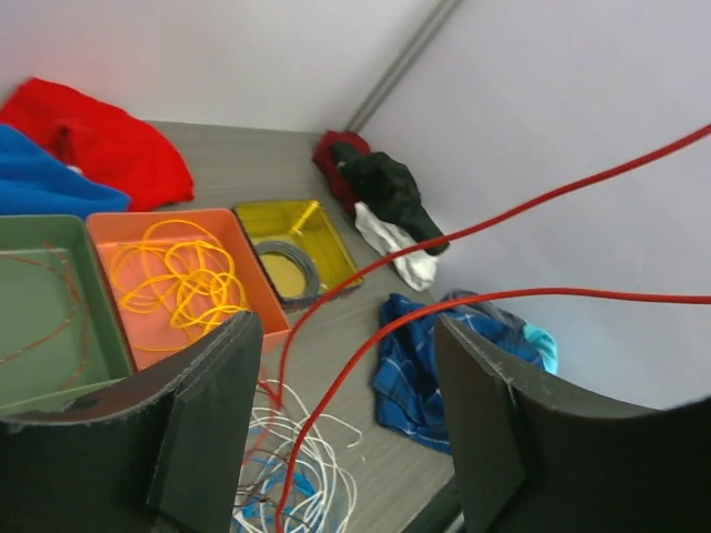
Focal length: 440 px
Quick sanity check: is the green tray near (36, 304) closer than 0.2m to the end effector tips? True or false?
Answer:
False.
